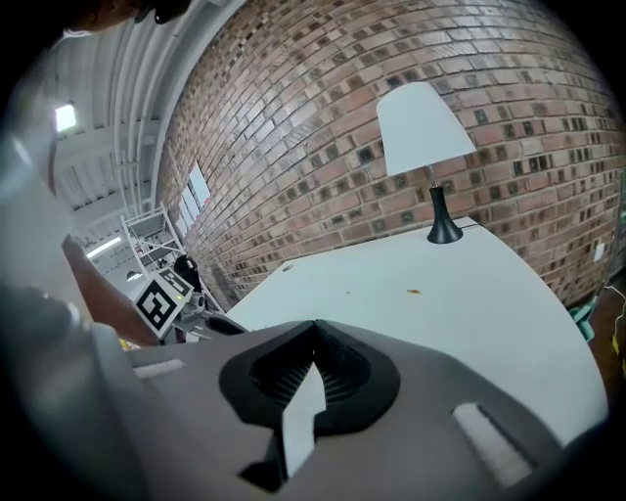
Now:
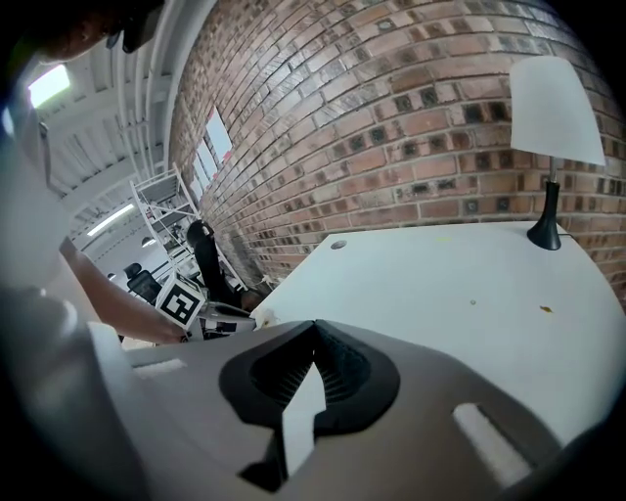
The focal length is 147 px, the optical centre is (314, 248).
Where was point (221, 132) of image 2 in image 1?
[201, 182]
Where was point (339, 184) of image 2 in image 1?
[285, 223]
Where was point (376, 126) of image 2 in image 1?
[301, 181]
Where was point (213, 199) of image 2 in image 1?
[196, 236]
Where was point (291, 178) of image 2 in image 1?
[254, 220]
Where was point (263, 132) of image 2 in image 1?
[232, 186]
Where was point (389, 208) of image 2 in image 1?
[321, 237]
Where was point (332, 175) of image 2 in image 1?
[279, 217]
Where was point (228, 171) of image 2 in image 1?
[208, 214]
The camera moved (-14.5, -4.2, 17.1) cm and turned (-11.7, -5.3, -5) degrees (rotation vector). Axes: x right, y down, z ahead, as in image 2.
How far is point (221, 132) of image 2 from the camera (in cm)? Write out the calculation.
Same point in image 1: (201, 182)
Lens distortion: too large to triangulate
Estimated depth ~ 64.4 cm
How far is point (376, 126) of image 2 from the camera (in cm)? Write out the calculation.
Same point in image 1: (301, 181)
Lens distortion: too large to triangulate
Estimated depth ~ 32.2 cm
